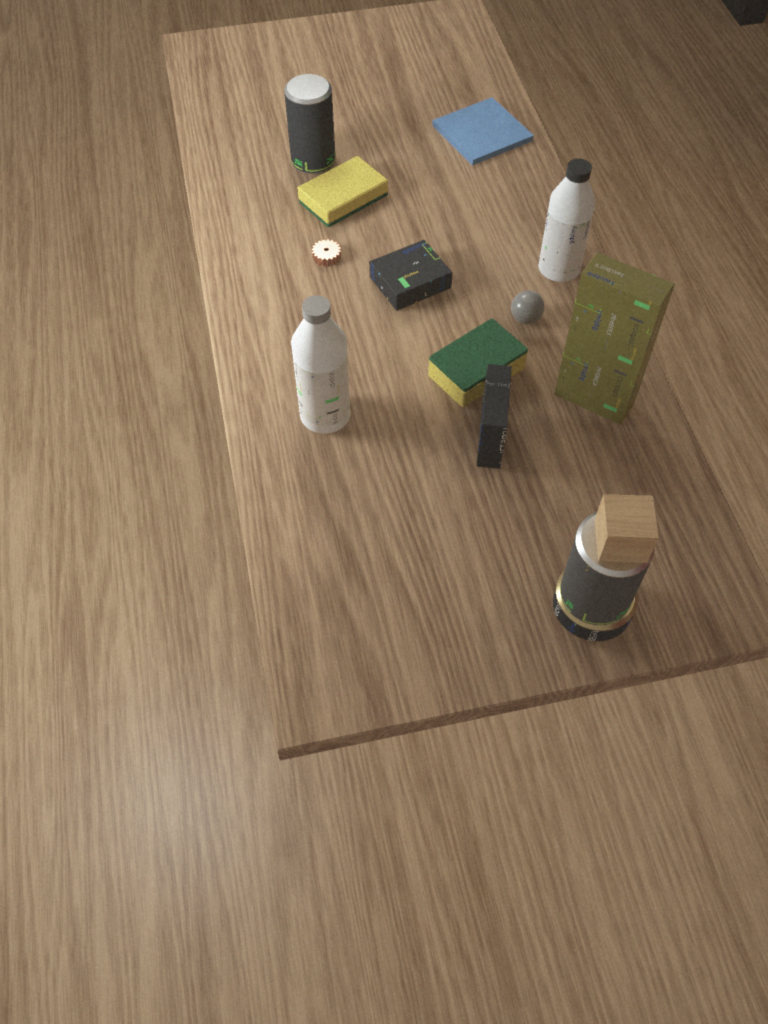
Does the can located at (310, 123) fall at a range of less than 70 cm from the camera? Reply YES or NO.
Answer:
NO
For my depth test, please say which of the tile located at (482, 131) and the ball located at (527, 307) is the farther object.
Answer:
The tile
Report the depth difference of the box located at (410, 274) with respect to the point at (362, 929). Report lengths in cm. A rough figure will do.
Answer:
-41 cm
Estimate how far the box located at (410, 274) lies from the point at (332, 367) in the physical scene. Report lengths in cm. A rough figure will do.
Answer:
27 cm
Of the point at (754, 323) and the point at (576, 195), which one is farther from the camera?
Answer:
The point at (754, 323)
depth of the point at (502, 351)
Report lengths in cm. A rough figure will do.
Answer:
119 cm
